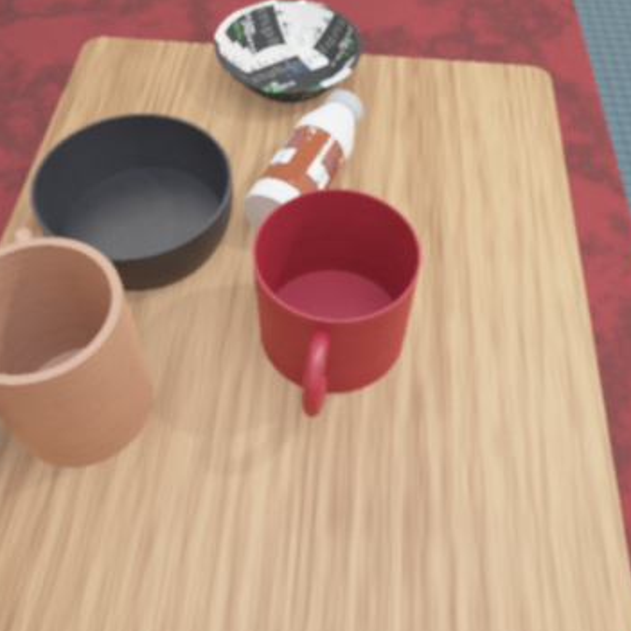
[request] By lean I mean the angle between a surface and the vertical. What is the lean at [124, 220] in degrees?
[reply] 90 degrees
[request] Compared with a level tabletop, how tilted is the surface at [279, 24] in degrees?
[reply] 52 degrees
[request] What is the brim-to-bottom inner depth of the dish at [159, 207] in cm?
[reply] 4.4cm
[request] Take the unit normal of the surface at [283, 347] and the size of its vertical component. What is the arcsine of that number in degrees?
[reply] 1 degree
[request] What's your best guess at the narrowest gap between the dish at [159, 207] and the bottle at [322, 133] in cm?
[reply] 0.7cm
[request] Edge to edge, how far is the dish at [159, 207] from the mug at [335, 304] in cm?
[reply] 4.3cm
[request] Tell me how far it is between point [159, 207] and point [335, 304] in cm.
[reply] 14.8cm
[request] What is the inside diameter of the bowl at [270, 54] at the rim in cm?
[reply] 11.1cm
